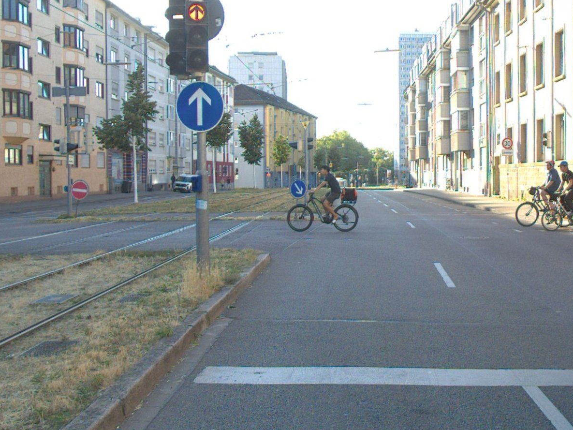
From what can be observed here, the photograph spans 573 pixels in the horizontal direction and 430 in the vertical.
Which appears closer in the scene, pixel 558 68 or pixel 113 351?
pixel 113 351

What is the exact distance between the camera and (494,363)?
6.45m

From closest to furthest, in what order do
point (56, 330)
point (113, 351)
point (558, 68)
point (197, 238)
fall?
point (113, 351), point (56, 330), point (197, 238), point (558, 68)

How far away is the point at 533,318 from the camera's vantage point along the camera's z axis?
836cm

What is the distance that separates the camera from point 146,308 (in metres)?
8.54

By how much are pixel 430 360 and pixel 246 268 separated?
215 inches

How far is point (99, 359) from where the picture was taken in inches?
243

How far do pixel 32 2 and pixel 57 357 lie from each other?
50546 millimetres

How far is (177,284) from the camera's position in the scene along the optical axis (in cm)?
1008

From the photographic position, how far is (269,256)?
13.7 metres

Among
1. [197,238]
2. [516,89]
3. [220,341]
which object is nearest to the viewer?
[220,341]

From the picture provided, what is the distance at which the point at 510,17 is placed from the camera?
139 feet

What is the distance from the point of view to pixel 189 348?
22.8 ft

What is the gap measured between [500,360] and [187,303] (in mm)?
3510

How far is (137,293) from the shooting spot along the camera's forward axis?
386 inches

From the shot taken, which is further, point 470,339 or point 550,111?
point 550,111

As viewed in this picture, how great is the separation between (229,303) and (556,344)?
12.7 ft

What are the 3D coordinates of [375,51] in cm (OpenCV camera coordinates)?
(511, -890, 4423)

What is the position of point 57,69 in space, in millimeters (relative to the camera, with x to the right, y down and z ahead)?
(-16207, -9890, 57024)

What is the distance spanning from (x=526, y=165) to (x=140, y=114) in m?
19.4

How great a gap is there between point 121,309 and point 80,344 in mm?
1973

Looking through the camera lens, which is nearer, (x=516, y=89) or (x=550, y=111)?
(x=550, y=111)

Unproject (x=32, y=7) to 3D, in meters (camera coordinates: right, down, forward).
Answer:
(-16.61, -12.99, 52.59)
